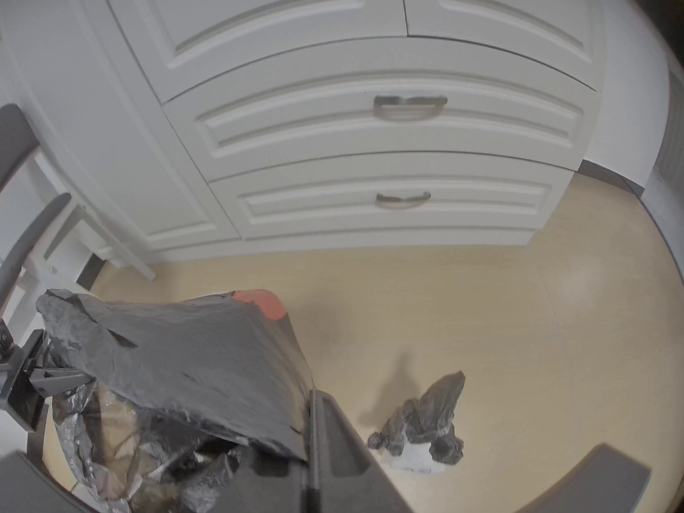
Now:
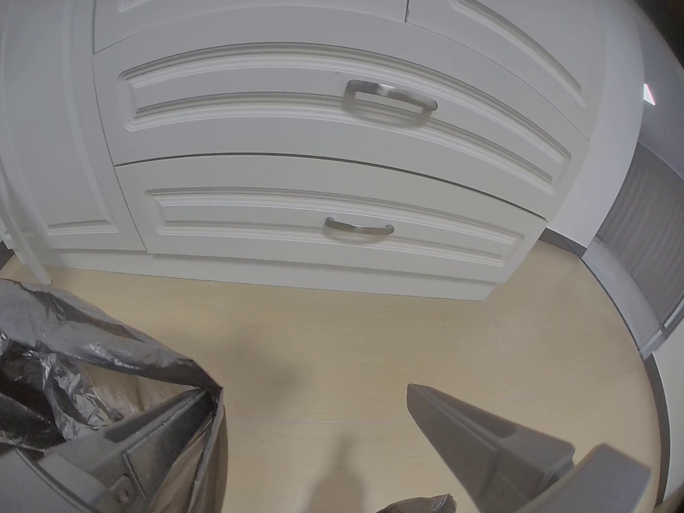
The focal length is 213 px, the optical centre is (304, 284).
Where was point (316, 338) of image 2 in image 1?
[379, 284]
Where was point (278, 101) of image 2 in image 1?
[325, 120]
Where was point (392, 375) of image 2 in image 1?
[439, 310]
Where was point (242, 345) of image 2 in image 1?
[325, 295]
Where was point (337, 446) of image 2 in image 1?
[398, 361]
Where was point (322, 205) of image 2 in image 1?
[371, 185]
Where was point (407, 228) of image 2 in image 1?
[443, 192]
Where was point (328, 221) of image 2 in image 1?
[378, 196]
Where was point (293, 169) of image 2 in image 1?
[346, 165]
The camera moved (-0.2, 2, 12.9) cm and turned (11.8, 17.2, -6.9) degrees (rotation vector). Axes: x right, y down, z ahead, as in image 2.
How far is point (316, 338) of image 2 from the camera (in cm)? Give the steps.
In image 1: (379, 284)
Lens distortion: small
Corrected for the turn = (379, 284) rotated by (-11.8, -17.2, 6.9) degrees = (310, 332)
Shift in x = 310 - 316 = -6 px, too small to triangulate
Estimated depth ≈ 36.9 cm
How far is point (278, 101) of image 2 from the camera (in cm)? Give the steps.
In image 1: (325, 120)
Lens distortion: too large to triangulate
Estimated depth ≈ 19.7 cm
